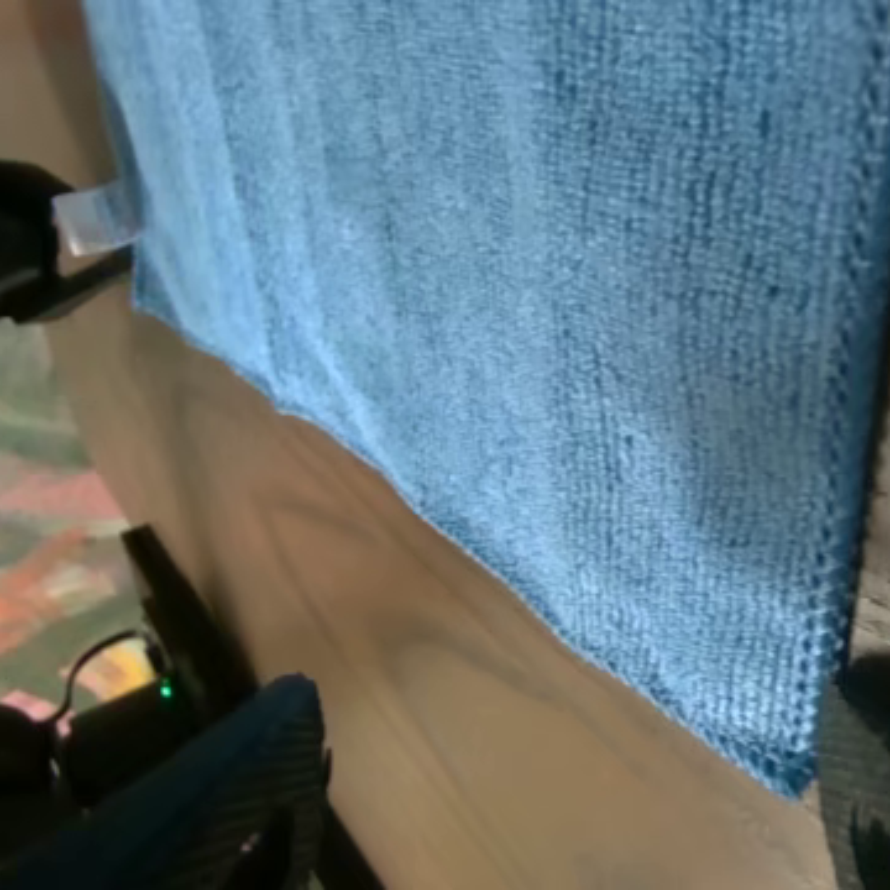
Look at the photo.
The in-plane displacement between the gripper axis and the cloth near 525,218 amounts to 0.5 centimeters left and 5.3 centimeters up.
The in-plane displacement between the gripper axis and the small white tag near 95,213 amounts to 16.4 centimeters left and 2.8 centimeters up.
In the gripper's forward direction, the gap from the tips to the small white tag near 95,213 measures 21.1 centimeters.
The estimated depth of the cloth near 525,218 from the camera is 11.1 centimeters.
